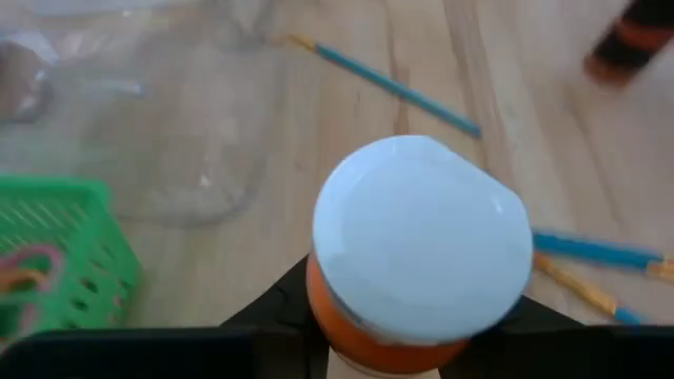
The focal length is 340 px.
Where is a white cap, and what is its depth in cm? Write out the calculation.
Pixel: (422, 237)
Endpoints: (326, 183), (511, 306)
Span in the image = sqrt((511 - 326)^2 + (306 - 183)^2) = 222 px
Actual span ≈ 3.5 cm
Distance = focal length * actual span / span in the image = 340 * 3.5 / 222 = 5.4 cm
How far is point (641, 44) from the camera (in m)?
0.214
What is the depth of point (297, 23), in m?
0.274
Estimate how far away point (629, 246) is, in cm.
17.7
